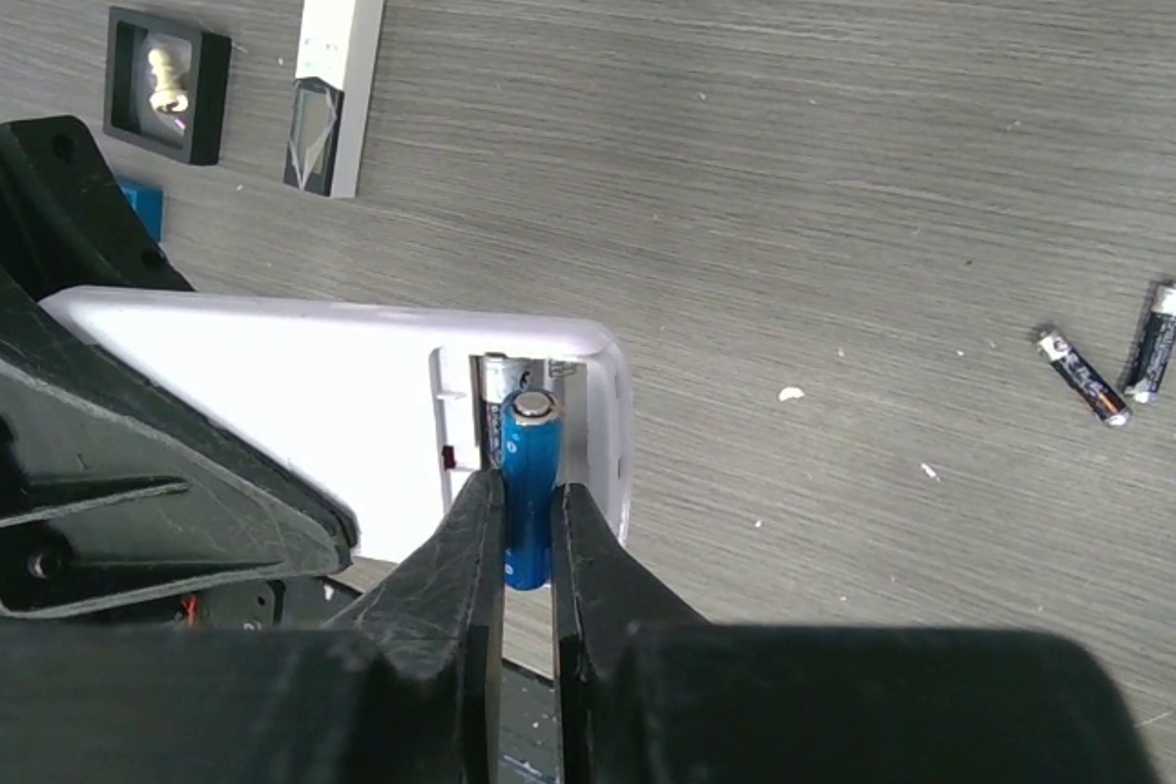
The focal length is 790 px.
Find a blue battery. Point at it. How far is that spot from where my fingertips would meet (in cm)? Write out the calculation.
Where the fingertips would meet: at (531, 493), depth ≈ 14.9 cm
Blue battery: at (529, 484), depth ≈ 13.4 cm
Forward = object depth − fingertip depth = 13.4 − 14.9 = -1.5 cm
Right of the fingertips ≈ 0.0 cm
Down from the fingertips ≈ -0.3 cm
Distance = √(forward² + right² + down²) = √((-1.5)² + 0.0² + (-0.3)²) = 1.5 cm
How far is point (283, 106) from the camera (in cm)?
41.7
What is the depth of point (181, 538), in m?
0.17
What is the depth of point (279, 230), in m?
0.44
